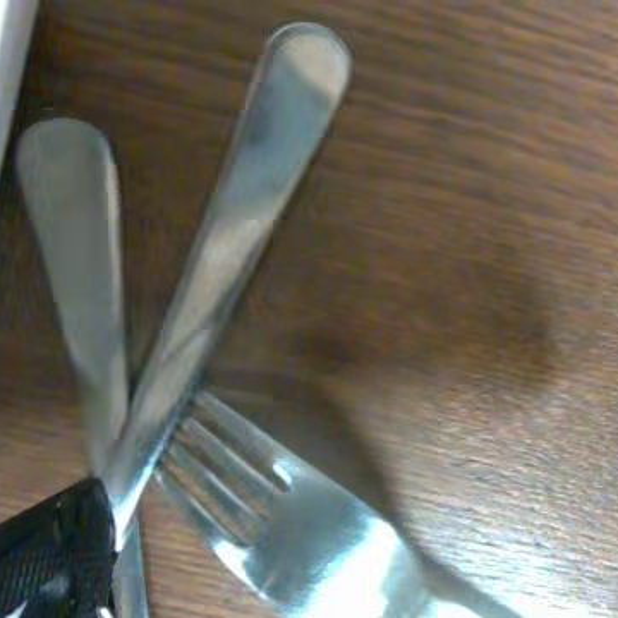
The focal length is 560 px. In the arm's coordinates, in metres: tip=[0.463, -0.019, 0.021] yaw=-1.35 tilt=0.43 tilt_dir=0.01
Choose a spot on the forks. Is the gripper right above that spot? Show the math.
Forks: pixel (290, 533)
Where the gripper would land: (366, 465)
Offset right in the picture ≈ -0.017 m
Offset up in the picture ≈ -0.015 m
Picture right, in the arm's axes = (cos(yaw), sin(yaw)) = (cos(-1.35), sin(-1.35)) = (0.219, -0.976)
Picture up, in the arm's axes = (-sin(yaw), cos(yaw)) = (0.976, 0.219)
Move = offset right × picture right + offset up × picture up = -0.017 × (0.219, -0.976) + (-0.015) × (0.976, 0.219) = (-0.018, 0.013) m
New position = tip + move = (0.463, -0.019) + (-0.018, 0.013) = (0.445, -0.006) m
Length of the move = √((-0.018)² + 0.013²) = 0.022 m
Lined up (within 0.02 m)? 0.022 ≥ 0.02, so no
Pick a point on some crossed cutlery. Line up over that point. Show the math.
Crossed cutlery: pixel (122, 421)
Where the gripper would land: (366, 465)
Offset right in the picture ≈ -0.052 m
Offset up in the picture ≈ 0.011 m
Picture right, in the arm's axes = (cos(yaw), sin(yaw)) = (cos(-1.35), sin(-1.35)) = (0.219, -0.976)
Picture up, in the arm's axes = (-sin(yaw), cos(yaw)) = (0.976, 0.219)
Move = offset right × picture right + offset up × picture up = -0.052 × (0.219, -0.976) + 0.011 × (0.976, 0.219) = (-0.001, 0.053) m
New position = tip + move = (0.463, -0.019) + (-0.001, 0.053) = (0.462, 0.034) m
Length of the move = √((-0.001)² + 0.053²) = 0.053 m
Lined up before moving (within 0.02 m)? 0.053 ≥ 0.02, so no
